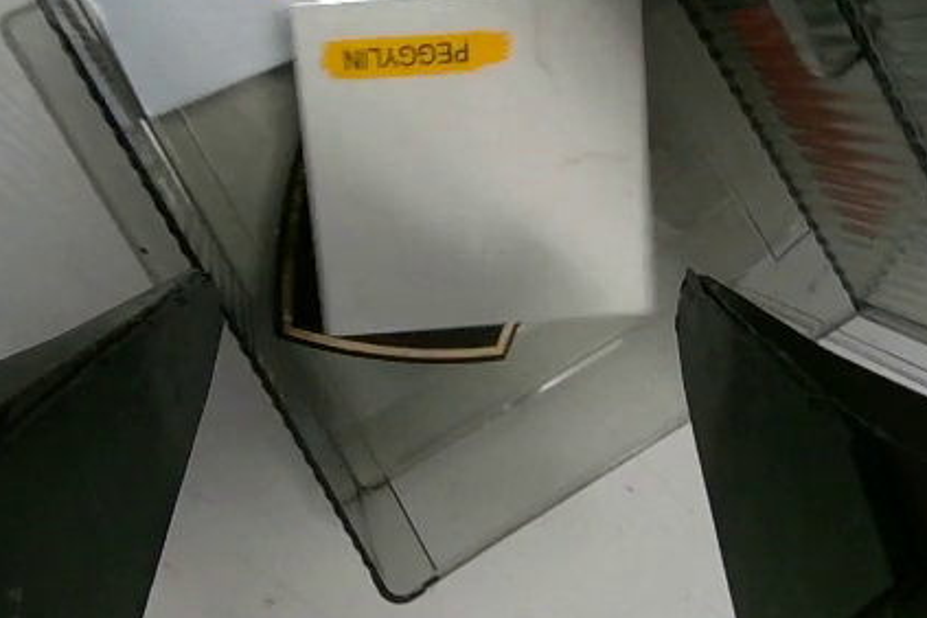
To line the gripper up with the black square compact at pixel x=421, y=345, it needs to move 1.0 cm left.
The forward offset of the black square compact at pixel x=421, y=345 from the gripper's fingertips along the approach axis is 2.9 cm.
